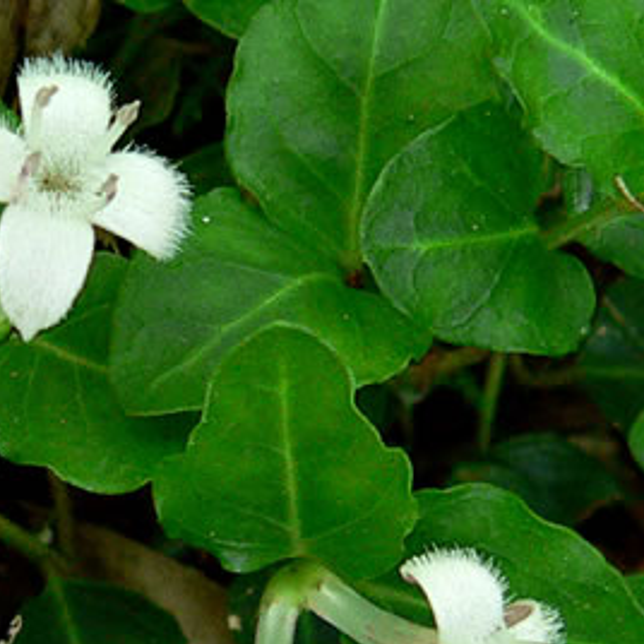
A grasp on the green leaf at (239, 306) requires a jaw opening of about 1.1 centimetres.
